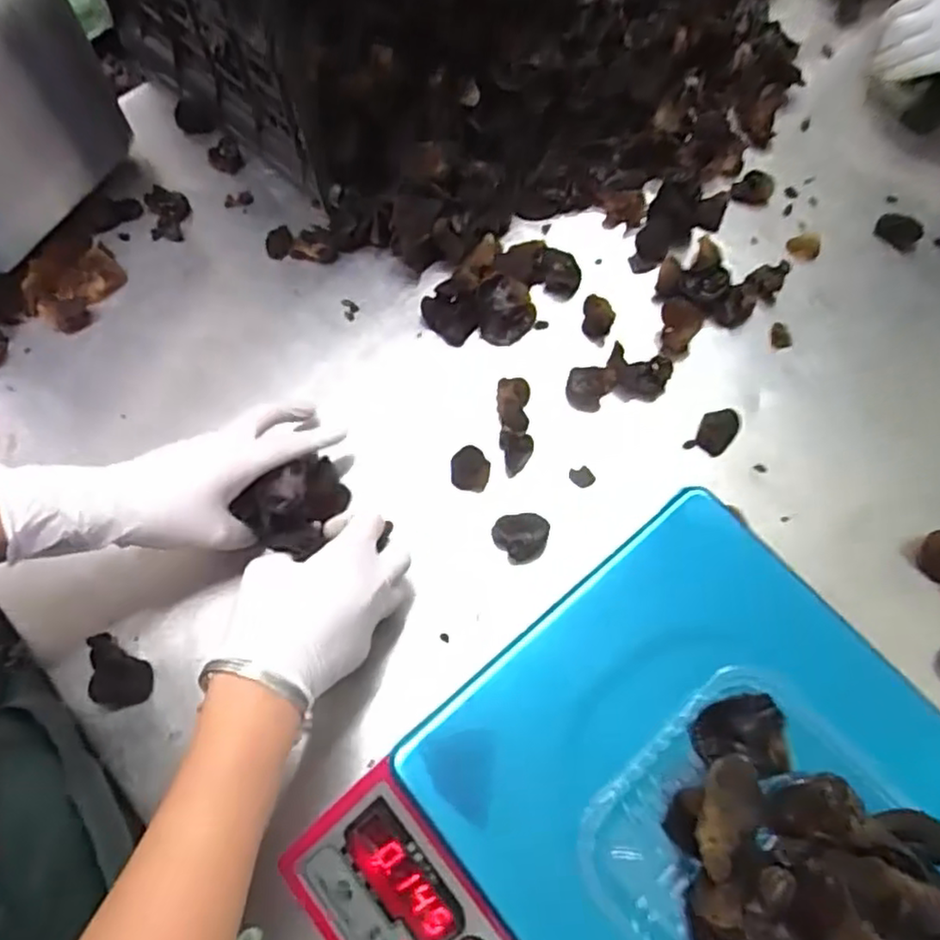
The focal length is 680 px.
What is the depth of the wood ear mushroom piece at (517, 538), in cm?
47.3
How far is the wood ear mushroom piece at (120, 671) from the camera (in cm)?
43.8
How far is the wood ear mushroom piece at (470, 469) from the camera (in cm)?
49.6
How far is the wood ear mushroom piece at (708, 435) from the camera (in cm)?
50.4
